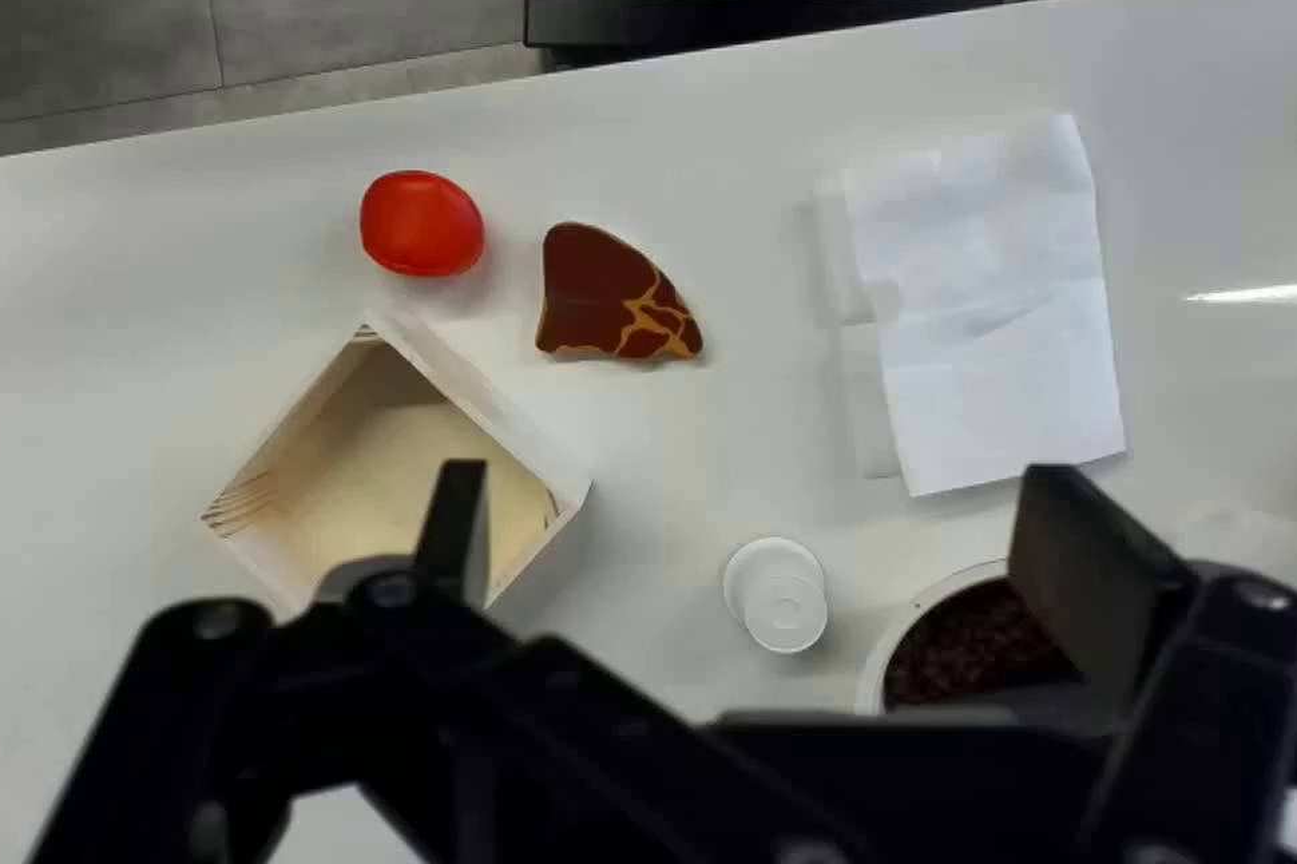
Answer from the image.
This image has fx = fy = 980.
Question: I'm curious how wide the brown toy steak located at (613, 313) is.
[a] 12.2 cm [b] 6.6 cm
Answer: b

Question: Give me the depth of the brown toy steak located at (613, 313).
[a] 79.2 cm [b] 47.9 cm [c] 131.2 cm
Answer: b

